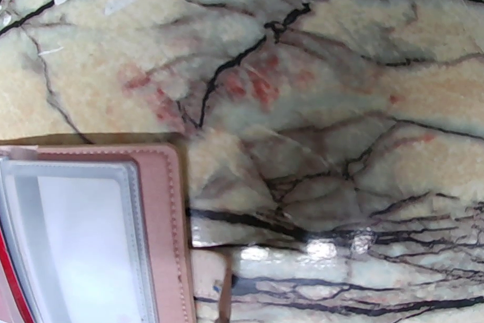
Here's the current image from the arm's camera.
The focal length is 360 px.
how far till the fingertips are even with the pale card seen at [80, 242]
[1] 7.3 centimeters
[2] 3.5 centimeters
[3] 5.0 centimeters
2
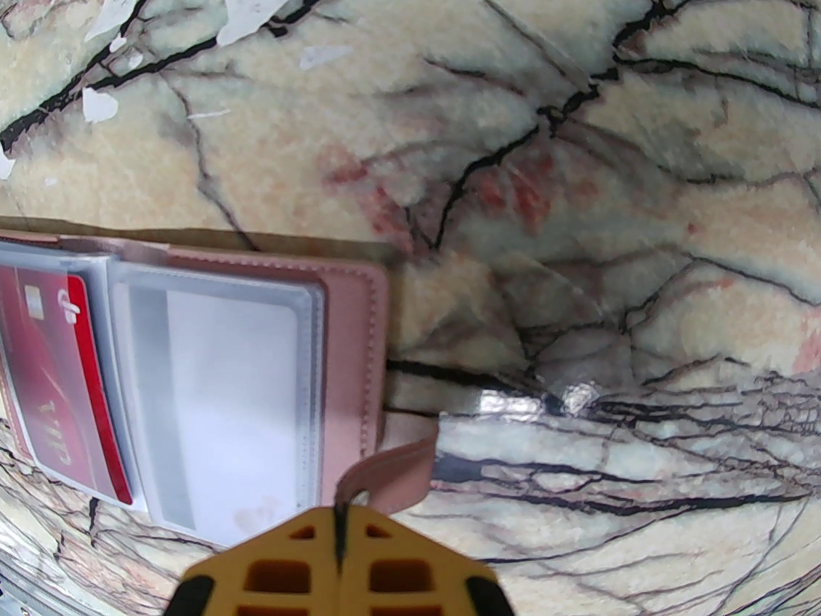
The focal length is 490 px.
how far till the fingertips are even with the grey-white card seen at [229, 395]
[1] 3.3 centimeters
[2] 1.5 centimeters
1
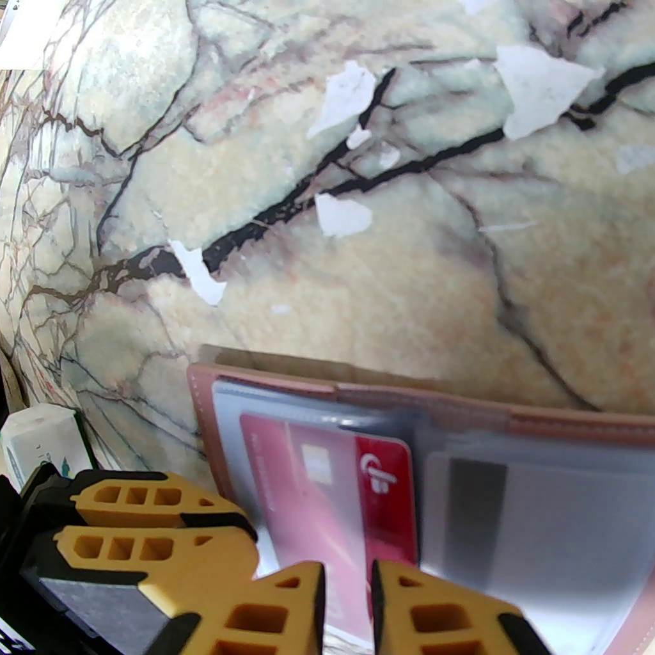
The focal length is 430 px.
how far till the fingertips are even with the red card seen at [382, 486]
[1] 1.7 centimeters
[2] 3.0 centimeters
1
